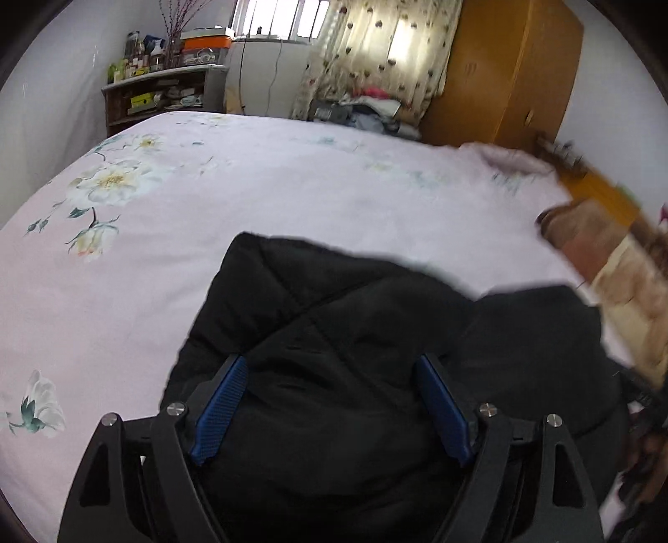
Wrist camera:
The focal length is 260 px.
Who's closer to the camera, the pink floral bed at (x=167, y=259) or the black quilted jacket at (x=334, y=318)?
The black quilted jacket.
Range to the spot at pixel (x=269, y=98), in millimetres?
Approx. 1349 mm.
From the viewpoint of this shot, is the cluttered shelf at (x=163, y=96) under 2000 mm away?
Yep.
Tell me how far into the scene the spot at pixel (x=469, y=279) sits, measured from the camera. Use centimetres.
Approx. 34.1 cm.
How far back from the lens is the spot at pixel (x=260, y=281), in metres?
Approx. 0.143 m.
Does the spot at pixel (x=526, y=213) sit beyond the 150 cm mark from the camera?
Nope.
